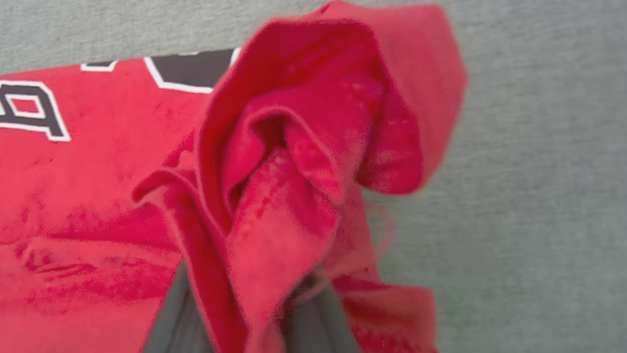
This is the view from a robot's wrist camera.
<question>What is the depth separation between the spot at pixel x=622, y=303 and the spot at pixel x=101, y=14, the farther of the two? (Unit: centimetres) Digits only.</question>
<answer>3.2</answer>
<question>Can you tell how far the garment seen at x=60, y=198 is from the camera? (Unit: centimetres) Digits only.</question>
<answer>15.3</answer>
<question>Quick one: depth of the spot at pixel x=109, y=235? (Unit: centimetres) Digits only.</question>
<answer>15.0</answer>
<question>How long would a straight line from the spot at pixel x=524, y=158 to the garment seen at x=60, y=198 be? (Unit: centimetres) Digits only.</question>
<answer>18.9</answer>
